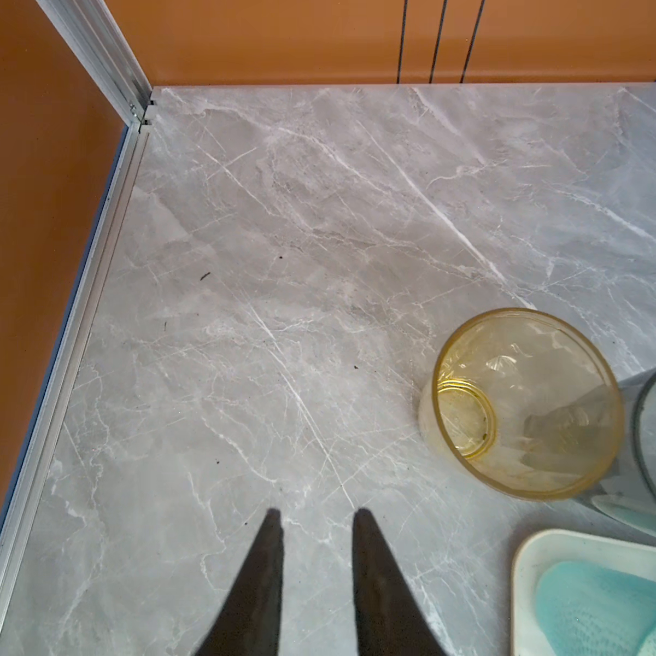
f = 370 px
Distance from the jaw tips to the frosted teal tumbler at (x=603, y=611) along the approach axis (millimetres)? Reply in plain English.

For the fingertips to be even with the frosted teal tumbler at (x=603, y=611), the arm must advance 41 mm.

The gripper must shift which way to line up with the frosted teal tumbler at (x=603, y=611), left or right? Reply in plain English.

To reach the frosted teal tumbler at (x=603, y=611), the hand has to go right.

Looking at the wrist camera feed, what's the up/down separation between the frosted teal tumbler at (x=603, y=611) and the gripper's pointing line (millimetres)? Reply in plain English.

In the wrist view, the vertical jog that puts the tool tip in line with the frosted teal tumbler at (x=603, y=611) is 116 mm down.

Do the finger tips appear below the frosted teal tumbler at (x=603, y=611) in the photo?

No.

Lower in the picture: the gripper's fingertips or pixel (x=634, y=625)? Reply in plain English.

In the picture, pixel (x=634, y=625) appears lower than the gripper's fingertips.

